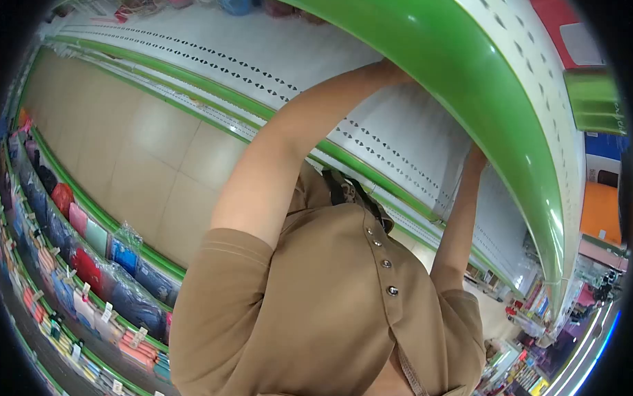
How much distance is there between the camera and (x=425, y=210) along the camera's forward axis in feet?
1.350

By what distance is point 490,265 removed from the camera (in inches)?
20.07

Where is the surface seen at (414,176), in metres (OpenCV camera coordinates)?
(0.197, -0.043, 0.393)

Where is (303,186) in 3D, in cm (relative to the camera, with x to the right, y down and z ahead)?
(-2.6, -2.2, 40.9)

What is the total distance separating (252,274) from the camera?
0.479 feet

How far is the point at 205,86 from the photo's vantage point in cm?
29.9

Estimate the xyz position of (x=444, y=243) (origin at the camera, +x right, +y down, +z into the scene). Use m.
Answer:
(0.259, 0.091, 0.363)

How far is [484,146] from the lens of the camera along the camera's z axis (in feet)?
0.220

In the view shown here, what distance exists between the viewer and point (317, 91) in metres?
0.237

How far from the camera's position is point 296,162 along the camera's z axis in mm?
239

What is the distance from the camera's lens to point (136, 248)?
3.314ft

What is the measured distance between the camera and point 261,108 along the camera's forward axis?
32.7 centimetres
